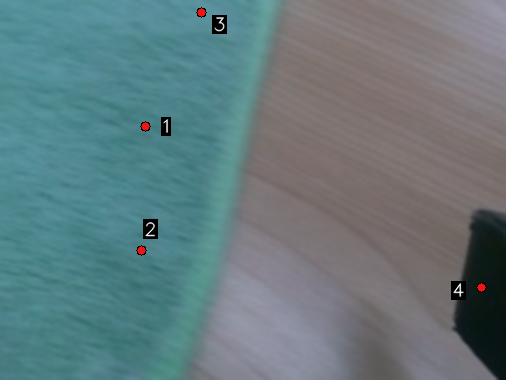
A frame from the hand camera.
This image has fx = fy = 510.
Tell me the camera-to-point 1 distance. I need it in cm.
14
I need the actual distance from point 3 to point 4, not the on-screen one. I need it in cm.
12
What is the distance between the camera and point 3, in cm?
16
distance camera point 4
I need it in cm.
9
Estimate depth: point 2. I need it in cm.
13
